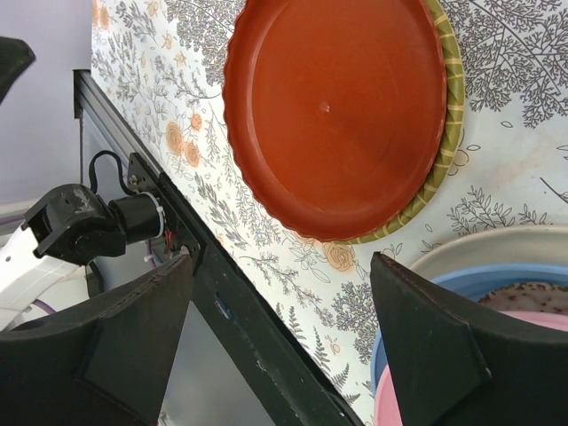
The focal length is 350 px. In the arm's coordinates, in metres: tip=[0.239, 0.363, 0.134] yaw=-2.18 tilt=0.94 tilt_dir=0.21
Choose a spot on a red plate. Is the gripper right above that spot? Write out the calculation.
Red plate: pixel (334, 92)
Where the gripper would land: (380, 221)
Error right in the image ~ -0.047 m
Error up in the image ~ 0.074 m
Image right, in the arm's axes = (cos(yaw), sin(yaw)) = (cos(-2.18), sin(-2.18)) = (-0.572, -0.820)
Image up, in the arm's axes = (-sin(yaw), cos(yaw)) = (0.820, -0.572)
Move = error right * image right + error up * image up = -0.047 * (-0.572, -0.820) + 0.074 * (0.820, -0.572) = (0.088, -0.004) m
New position = tip + move = (0.239, 0.363) + (0.088, -0.004) = (0.327, 0.359) m
Distance to move = sqrt(0.088**2 + (-0.004)**2) = 0.088 m
Lined up (within 0.02 m)? 0.088 >= 0.02, so no
